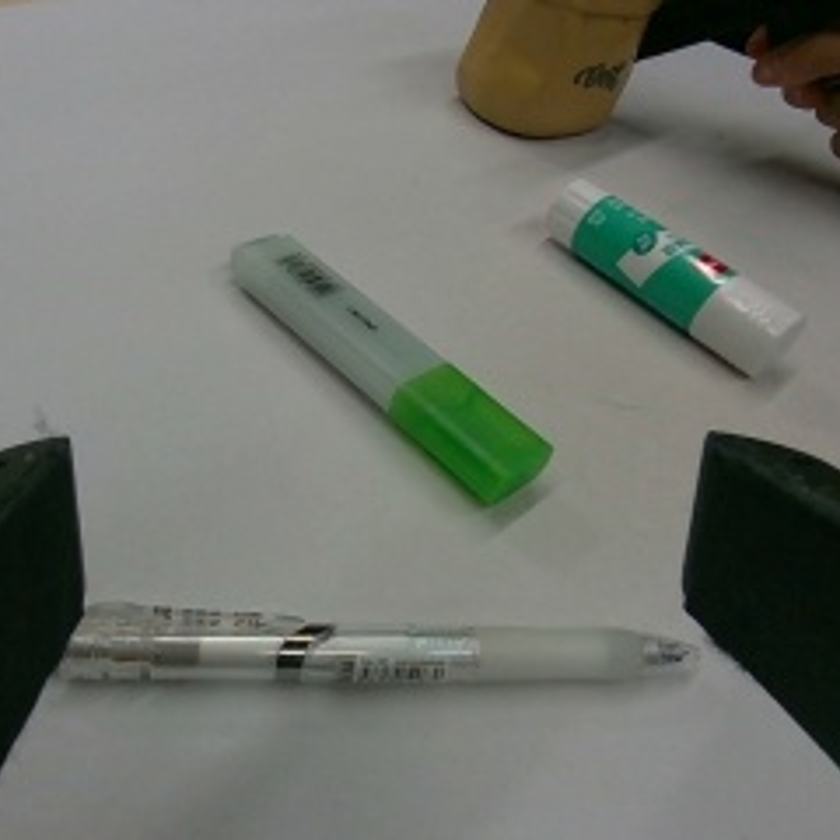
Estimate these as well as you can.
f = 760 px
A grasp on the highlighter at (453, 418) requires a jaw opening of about 2.2 cm.
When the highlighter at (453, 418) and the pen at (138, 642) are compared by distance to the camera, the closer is the pen.
